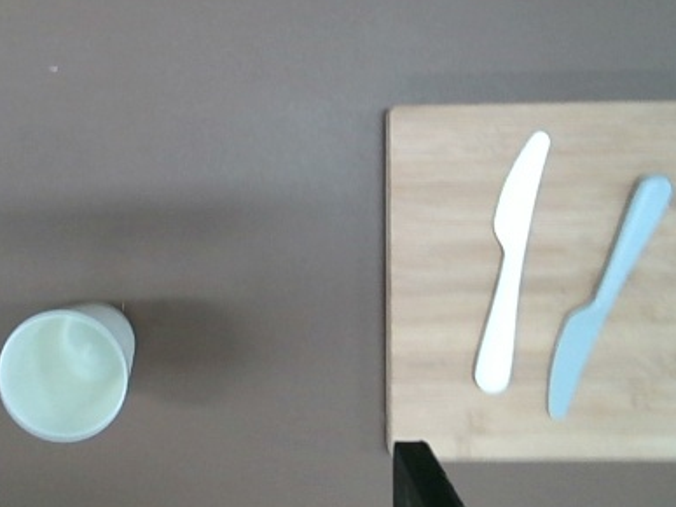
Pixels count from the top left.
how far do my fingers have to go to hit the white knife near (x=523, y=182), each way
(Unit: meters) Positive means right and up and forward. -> +0.201, +0.043, +0.284
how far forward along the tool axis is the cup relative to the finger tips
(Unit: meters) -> 0.252
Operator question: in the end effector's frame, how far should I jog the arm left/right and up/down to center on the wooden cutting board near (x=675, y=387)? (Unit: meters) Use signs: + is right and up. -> +0.304, -0.092
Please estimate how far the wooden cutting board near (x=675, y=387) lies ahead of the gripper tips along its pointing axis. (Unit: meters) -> 0.270
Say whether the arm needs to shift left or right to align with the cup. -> left
